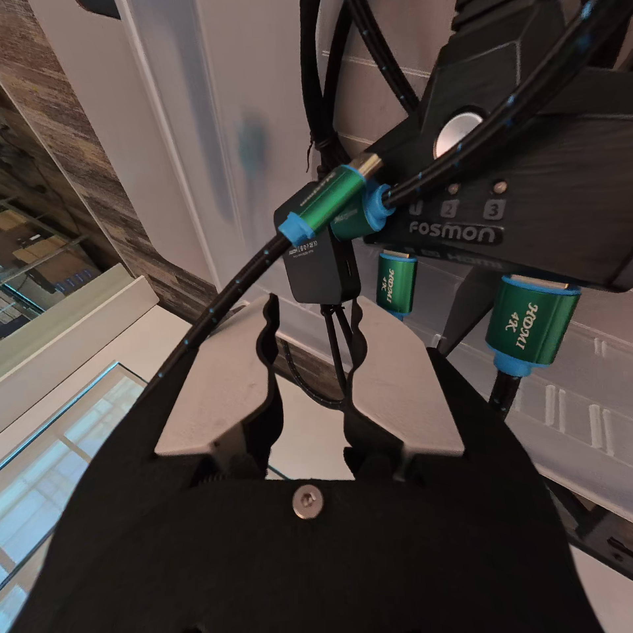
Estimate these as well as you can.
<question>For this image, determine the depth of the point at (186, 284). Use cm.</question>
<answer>233.8</answer>
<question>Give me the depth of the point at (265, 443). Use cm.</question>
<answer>7.4</answer>
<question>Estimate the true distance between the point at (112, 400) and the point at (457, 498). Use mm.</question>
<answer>3216</answer>
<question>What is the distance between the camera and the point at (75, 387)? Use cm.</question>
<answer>247.1</answer>
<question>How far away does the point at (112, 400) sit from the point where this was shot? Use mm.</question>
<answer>2501</answer>
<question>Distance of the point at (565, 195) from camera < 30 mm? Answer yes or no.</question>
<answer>No.</answer>
